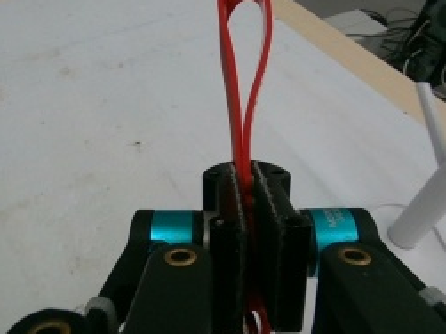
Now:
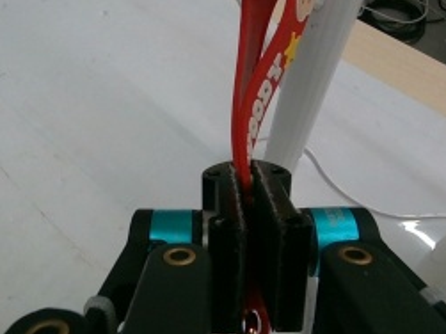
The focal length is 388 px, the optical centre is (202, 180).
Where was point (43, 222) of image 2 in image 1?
hidden
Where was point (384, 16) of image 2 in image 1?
out of view
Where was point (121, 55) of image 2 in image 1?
[271, 111]
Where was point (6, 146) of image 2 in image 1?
[175, 162]
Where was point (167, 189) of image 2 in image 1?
hidden
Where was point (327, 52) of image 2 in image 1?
out of view
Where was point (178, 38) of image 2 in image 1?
[319, 107]
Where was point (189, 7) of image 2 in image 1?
[329, 84]
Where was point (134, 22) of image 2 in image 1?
[283, 87]
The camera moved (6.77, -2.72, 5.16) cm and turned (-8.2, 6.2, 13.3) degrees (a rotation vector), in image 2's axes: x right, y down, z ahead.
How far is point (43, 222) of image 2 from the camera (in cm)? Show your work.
In image 1: hidden, so can't triangulate
Depth: about 22.9 cm
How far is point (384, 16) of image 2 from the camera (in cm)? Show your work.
In image 1: out of view, so can't triangulate
Depth: about 133.9 cm
